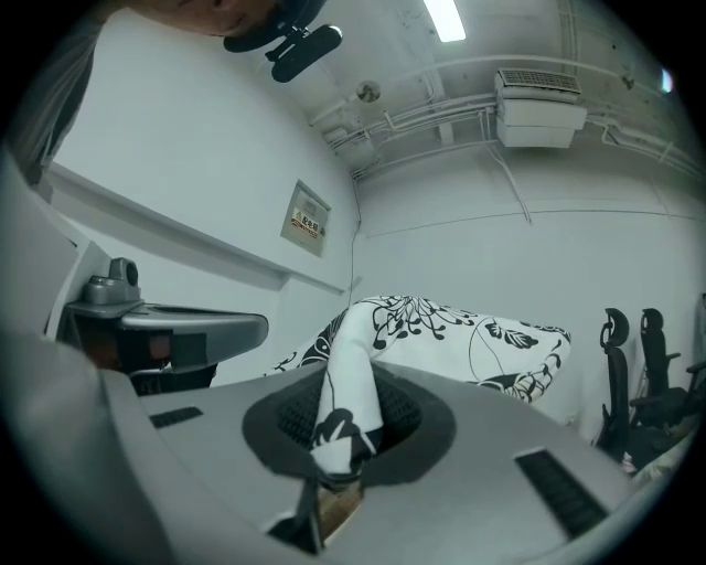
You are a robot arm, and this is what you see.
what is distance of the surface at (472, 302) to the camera 95.2 centimetres
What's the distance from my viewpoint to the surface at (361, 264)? 144.8 centimetres
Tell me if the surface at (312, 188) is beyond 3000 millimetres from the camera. no
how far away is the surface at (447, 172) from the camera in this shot 116.9 centimetres
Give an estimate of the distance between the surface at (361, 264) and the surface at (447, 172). 110.5 centimetres
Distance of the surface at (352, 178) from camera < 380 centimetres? yes
